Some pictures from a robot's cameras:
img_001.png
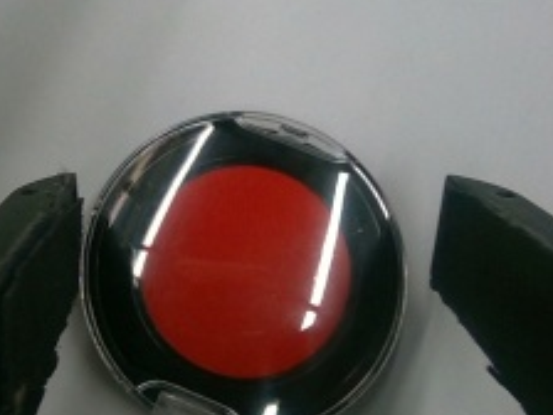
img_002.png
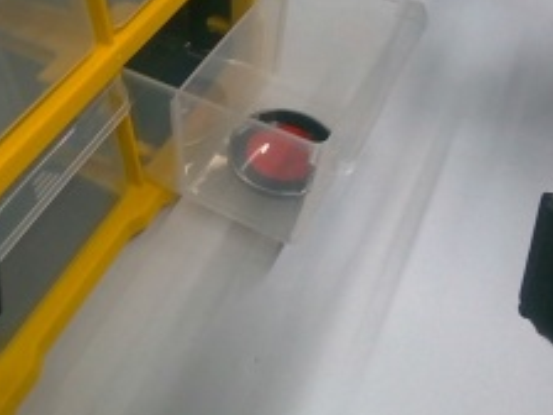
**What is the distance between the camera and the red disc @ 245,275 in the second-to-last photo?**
Roughly 92 millimetres

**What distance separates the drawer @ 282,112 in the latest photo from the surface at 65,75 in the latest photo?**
Roughly 148 millimetres

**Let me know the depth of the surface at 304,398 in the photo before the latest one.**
Roughly 90 millimetres

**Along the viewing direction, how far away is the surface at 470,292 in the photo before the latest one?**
Roughly 90 millimetres

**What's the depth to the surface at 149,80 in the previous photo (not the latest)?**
Roughly 121 millimetres

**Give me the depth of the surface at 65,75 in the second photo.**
Roughly 200 millimetres

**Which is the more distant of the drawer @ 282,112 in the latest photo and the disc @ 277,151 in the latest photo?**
The drawer

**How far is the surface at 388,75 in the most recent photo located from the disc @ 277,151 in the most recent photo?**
Roughly 64 millimetres

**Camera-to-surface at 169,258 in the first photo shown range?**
Roughly 91 millimetres

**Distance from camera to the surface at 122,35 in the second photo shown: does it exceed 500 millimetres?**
No

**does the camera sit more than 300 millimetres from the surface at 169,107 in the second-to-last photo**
No

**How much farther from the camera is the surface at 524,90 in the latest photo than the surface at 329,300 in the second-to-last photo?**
296 millimetres

